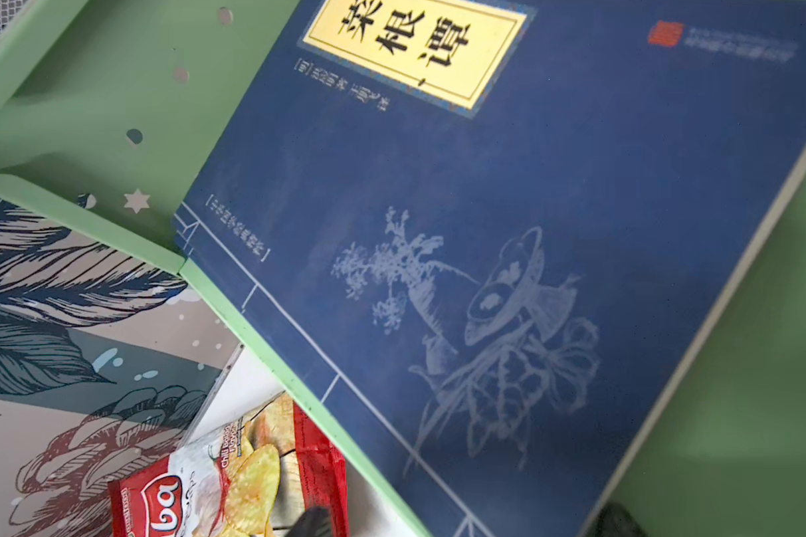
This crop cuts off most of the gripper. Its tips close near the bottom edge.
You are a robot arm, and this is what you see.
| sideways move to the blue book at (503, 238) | Right: 9 mm. |
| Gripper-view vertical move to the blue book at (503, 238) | Up. |
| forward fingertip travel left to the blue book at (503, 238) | 40 mm. |
